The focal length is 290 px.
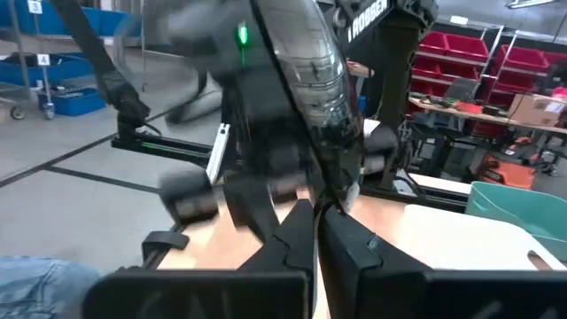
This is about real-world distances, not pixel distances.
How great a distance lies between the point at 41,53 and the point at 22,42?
6.52 inches

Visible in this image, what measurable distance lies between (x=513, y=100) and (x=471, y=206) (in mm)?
2901

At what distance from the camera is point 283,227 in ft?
0.260

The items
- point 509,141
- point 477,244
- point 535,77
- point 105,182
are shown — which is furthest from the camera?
point 535,77

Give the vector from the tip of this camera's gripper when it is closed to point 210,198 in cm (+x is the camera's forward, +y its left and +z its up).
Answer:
(10.7, 6.7, -1.1)

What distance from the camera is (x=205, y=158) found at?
2.183 feet

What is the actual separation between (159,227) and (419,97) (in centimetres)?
295.3

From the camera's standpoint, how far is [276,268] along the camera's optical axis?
5.8cm

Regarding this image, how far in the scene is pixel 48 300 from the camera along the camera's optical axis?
0.513m

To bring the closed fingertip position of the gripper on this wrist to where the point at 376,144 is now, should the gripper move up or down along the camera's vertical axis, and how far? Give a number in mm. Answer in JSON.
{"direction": "up", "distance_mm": 30}

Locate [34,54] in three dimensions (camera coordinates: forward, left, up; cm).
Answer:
(290.6, 258.9, 108.5)

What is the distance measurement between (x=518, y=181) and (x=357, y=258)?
335.5cm

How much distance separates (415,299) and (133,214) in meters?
1.960

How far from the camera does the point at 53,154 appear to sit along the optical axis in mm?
2249

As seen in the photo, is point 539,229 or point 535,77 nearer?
point 539,229

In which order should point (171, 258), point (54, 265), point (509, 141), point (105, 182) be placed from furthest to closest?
1. point (509, 141)
2. point (105, 182)
3. point (54, 265)
4. point (171, 258)

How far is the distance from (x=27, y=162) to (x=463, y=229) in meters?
2.735

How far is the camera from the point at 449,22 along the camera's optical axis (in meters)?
3.893

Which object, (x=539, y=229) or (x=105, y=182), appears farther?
(x=105, y=182)

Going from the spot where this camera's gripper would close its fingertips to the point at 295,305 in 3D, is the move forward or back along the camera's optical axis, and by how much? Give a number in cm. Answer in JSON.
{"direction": "back", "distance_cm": 7.4}

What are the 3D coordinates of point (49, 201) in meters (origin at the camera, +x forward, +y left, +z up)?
(1.724, 1.445, -0.254)

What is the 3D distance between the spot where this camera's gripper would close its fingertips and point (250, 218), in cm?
10.5

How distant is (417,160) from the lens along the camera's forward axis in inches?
114.91

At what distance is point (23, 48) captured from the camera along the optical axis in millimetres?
2865

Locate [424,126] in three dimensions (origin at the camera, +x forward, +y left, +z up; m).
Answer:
(3.075, -1.506, 0.365)

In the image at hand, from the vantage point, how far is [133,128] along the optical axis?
65.7 cm

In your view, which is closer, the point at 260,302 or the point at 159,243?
the point at 260,302
